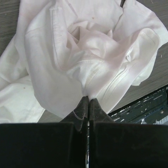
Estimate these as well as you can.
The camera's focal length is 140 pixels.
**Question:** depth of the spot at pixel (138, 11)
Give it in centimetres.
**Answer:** about 31.6cm

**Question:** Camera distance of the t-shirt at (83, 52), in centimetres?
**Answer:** about 15.3cm

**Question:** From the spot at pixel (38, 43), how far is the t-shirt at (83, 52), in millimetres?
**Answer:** about 67mm

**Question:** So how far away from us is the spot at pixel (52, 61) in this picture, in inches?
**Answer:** about 6.8in

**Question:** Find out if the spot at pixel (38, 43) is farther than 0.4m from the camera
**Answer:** no

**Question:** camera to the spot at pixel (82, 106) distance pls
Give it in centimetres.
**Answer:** about 11.3cm

